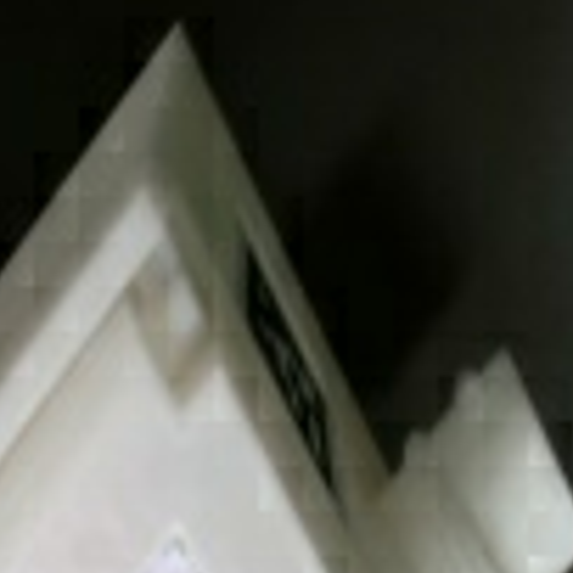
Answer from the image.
| pixel (452, 474) distance from viewpoint | 134 millimetres |
| the cabinet seen at (92, 514) distance from viewpoint | 107 millimetres |
| pixel (300, 8) distance from viewpoint | 154 millimetres |
| pixel (536, 384) distance from viewpoint | 169 millimetres |
| pixel (216, 244) distance from viewpoint | 121 millimetres |
